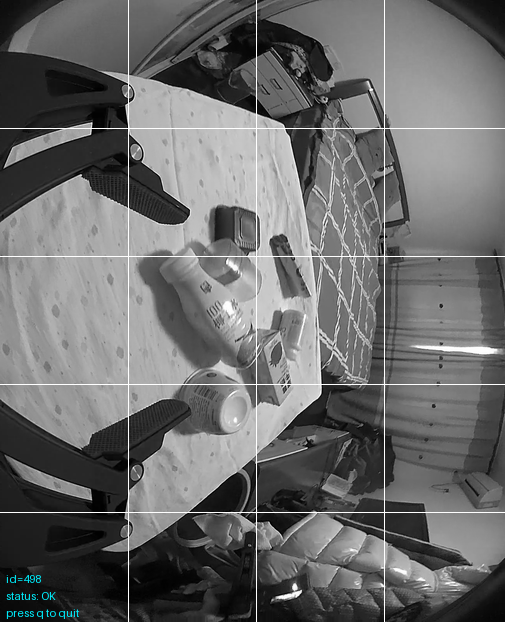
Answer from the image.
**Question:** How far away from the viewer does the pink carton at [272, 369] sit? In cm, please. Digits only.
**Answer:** 34.1

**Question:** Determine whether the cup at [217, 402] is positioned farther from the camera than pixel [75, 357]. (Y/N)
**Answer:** Y

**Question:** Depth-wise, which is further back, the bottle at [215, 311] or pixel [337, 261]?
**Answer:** pixel [337, 261]

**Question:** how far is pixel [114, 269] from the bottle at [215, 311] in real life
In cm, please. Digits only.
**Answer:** 10.9

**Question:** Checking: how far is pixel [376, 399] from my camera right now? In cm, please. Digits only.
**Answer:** 247.6

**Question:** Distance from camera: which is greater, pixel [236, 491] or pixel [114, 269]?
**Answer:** pixel [236, 491]

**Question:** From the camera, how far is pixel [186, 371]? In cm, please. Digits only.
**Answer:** 26.9

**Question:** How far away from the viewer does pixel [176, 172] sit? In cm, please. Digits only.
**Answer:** 24.4

